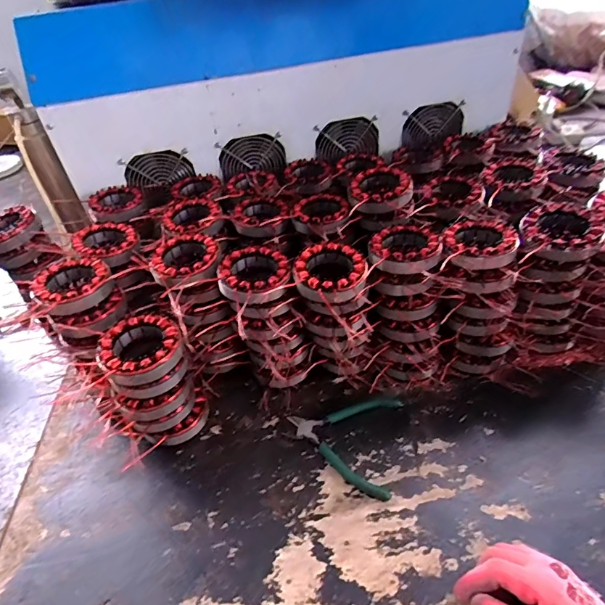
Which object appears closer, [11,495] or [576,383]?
[11,495]

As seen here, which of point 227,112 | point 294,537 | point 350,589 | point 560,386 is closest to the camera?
point 350,589

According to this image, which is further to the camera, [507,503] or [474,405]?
[474,405]

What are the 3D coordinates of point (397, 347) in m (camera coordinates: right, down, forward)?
(0.124, 0.058, 0.539)

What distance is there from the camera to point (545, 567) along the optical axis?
340mm

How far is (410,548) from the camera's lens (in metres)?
0.413

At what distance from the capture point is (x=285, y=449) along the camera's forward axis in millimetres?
512

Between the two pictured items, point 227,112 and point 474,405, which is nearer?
point 474,405

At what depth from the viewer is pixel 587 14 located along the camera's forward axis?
1.225 meters

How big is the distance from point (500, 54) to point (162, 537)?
86.6cm

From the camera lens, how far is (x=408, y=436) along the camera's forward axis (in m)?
0.516

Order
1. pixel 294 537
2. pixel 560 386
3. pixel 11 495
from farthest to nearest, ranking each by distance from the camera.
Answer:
pixel 560 386 → pixel 11 495 → pixel 294 537

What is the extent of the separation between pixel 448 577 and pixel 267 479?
20.9 cm

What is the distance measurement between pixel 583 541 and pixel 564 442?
0.373 ft

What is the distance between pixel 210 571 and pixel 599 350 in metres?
0.560

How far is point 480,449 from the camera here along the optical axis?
1.606 ft

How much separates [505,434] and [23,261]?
70.5 centimetres

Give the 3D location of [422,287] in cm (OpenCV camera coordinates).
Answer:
(14.1, -1.7, 48.6)

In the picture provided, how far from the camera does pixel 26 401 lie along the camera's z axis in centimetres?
59.1

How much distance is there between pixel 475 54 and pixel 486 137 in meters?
0.162

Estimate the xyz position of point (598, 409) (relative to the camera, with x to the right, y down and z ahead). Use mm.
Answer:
(363, 131, 508)

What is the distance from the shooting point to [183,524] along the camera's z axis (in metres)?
0.449

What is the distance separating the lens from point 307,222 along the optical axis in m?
0.576
